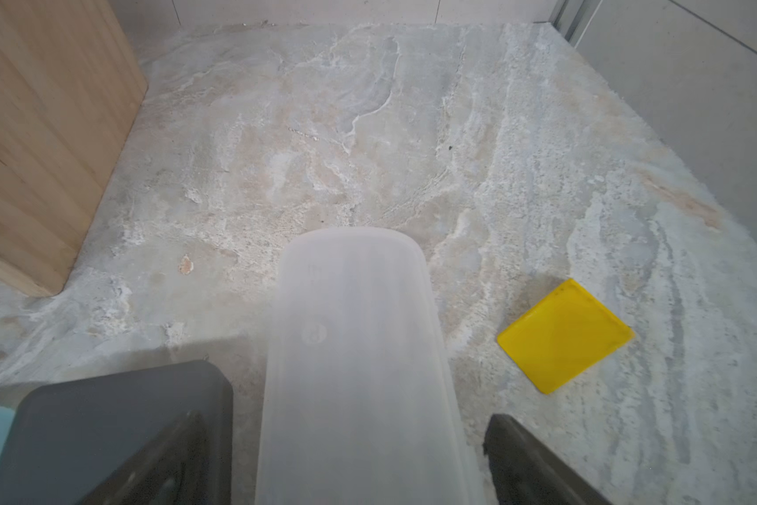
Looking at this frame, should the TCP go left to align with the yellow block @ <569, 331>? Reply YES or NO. NO
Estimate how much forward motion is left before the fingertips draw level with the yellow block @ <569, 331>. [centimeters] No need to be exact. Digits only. 4
